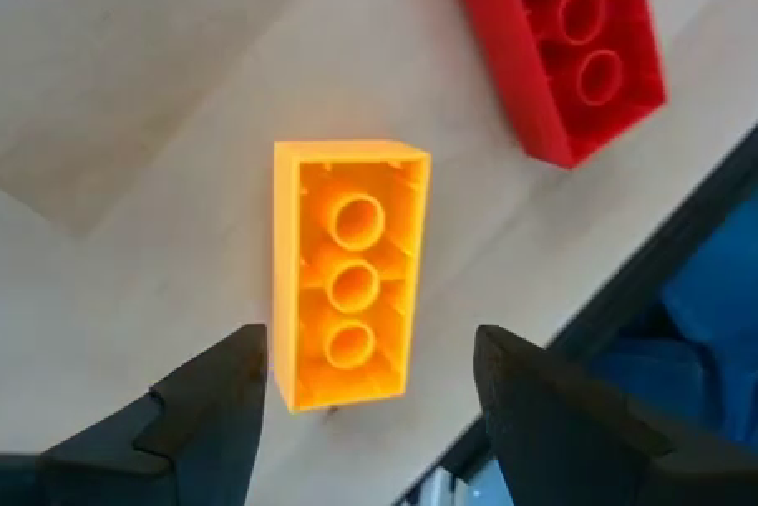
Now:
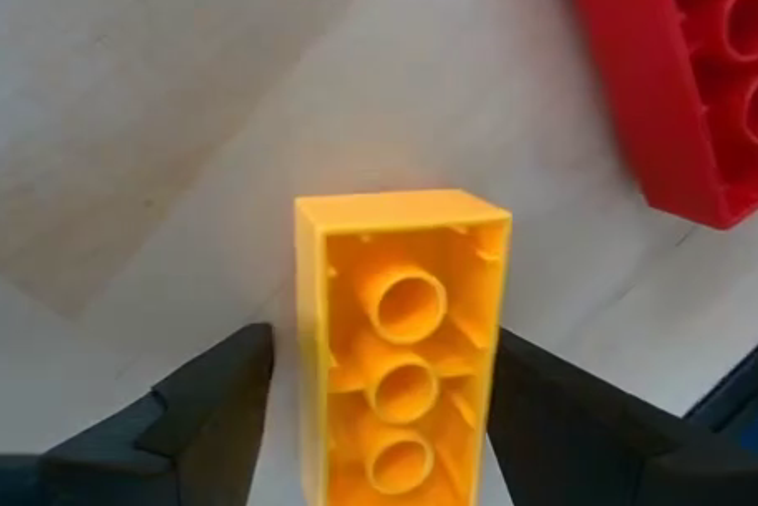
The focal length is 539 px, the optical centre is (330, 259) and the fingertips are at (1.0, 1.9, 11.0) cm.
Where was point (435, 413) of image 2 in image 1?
[376, 306]
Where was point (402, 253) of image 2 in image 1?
[353, 180]
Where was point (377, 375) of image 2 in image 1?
[333, 274]
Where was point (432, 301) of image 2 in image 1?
[374, 218]
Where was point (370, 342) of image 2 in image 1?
[329, 248]
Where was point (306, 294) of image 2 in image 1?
[281, 210]
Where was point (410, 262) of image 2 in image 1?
[359, 188]
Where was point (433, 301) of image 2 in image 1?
[375, 218]
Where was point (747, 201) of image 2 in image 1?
[585, 148]
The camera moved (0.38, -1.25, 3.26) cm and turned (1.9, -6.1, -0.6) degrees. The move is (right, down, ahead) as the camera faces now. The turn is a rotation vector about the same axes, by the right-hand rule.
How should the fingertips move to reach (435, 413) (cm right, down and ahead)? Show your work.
Same point in image 1: (376, 306)
Lens distortion: small
With the camera's turn undone = (376, 306) rotated by (-1.9, 6.1, 0.6) degrees = (434, 326)
Shift in y = 326 - 413 = -87 px
Pixels from centre = 326 - 259 = 67 px
Depth = (focal length * move down - pixels from centre * move ahead) / shift = (539 * (-1.25) - 67 * 3.26) / (-87) = (-673.75 - 218.42) / (-87) = -892.17 / (-87) = 10.3 cm
Right of the camera = (x - centre x) * depth / focal length = (435 - 330) * 10.3 / 539 = 2.0 cm
Down from the camera = (y - centre y) * depth / focal length = (413 - 259) * 10.3 / 539 = 2.9 cm
From the fingertips = (right, down, depth) - fingertips = (2.0, 2.9, 10.3) - (1.0, 1.9, 11.0) = (1.0, 1.0, -0.7) cm
Between the fingers? yes
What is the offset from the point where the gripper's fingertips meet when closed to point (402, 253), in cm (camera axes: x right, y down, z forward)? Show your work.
Same point in image 1: (353, 180)
Lens distortion: small
With the camera's turn undone = (353, 180) rotated by (-1.9, 6.1, 0.6) degrees = (411, 198)
Shift in y = 198 - 253 = -55 px
Pixels from centre = 198 - 259 = -61 px
Depth = (focal length * move down - pixels from centre * move ahead) / shift = (539 * (-1.25) - (-61) * 3.26) / (-55) = (-673.75 - (-198.86)) / (-55) = -474.89 / (-55) = 8.6 cm
Right of the camera = (x - centre x) * depth / focal length = (402 - 330) * 8.6 / 539 = 1.1 cm
Down from the camera = (y - centre y) * depth / focal length = (253 - 259) * 8.6 / 539 = -0.1 cm
From the fingertips = (right, down, depth) - fingertips = (1.1, -0.1, 8.6) - (1.0, 1.9, 11.0) = (0.1, -2.0, -2.4) cm
Between the fingers? no
